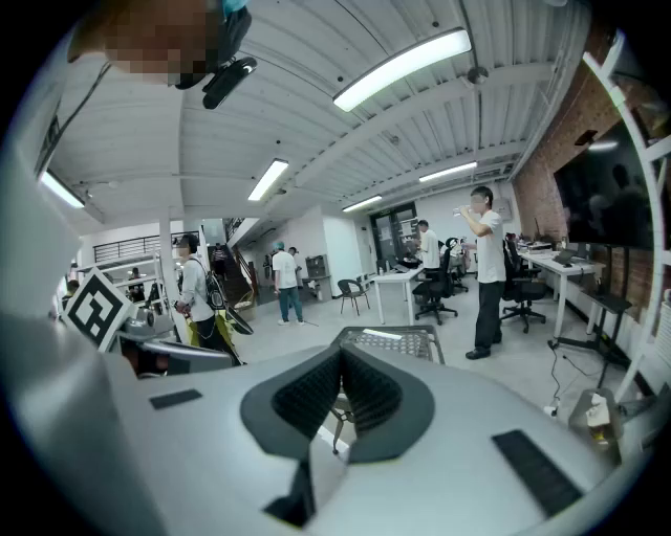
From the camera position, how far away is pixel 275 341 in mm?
2327

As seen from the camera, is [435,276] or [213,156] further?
[435,276]

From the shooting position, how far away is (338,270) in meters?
4.515

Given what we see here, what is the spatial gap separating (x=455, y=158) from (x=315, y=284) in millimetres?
4455

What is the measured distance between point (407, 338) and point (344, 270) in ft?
12.787

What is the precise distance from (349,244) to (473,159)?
394.4 centimetres

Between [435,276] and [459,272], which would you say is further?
[459,272]

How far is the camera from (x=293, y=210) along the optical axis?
459.4 cm

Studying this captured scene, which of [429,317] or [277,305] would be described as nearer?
[429,317]

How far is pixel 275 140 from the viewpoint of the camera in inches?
68.87

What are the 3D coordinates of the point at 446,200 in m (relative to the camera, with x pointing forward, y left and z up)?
(4.203, -3.278, 2.079)

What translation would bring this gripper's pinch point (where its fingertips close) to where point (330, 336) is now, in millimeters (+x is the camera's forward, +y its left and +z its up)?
(2185, 148, -1010)

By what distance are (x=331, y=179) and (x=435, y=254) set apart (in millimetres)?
2633

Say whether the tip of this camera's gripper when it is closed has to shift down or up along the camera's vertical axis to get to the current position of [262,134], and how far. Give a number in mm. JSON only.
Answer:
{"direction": "up", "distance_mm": 1769}

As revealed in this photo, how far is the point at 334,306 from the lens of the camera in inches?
149.19

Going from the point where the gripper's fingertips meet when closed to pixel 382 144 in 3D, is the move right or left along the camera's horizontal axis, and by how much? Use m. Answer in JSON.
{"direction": "right", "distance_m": 0.694}

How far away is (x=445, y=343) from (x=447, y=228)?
13.282ft

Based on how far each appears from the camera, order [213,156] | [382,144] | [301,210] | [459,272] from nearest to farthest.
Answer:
1. [213,156]
2. [382,144]
3. [459,272]
4. [301,210]

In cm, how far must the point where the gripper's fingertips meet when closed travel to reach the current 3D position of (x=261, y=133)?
249.8

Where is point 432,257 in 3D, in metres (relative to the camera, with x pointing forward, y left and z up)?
(2.494, -1.568, 0.170)

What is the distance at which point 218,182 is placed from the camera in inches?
89.19

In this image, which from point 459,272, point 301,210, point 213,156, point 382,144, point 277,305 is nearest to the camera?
point 213,156

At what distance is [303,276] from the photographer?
5.049 metres

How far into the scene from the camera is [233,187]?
8.491 ft

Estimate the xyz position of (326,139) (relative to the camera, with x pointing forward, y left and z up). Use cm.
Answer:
(195.5, 21.1, 187.3)

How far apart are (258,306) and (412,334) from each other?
3.886m

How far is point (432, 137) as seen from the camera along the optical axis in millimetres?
1993
